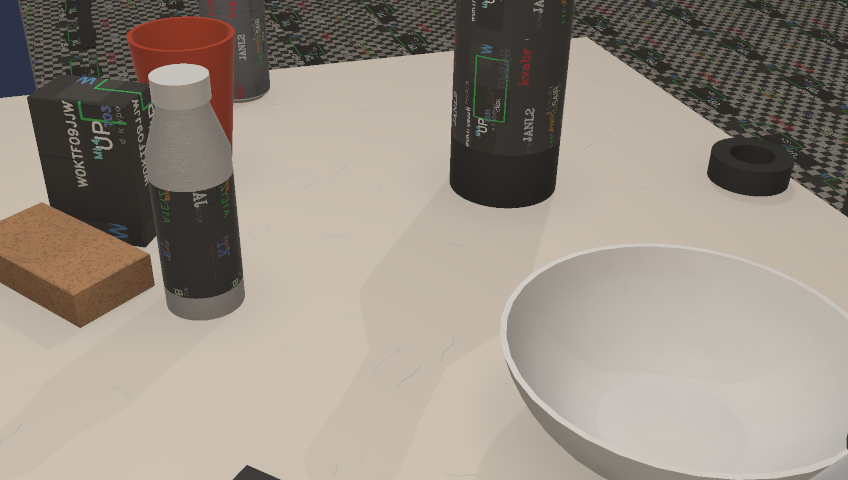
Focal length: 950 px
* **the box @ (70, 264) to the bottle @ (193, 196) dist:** 9.9 cm.
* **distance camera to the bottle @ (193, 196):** 49.0 cm.
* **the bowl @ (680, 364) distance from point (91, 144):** 36.0 cm.
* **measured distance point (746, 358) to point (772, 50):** 320.6 cm.
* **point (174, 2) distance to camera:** 375.3 cm.
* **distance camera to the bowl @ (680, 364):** 49.4 cm.
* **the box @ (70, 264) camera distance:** 53.4 cm.
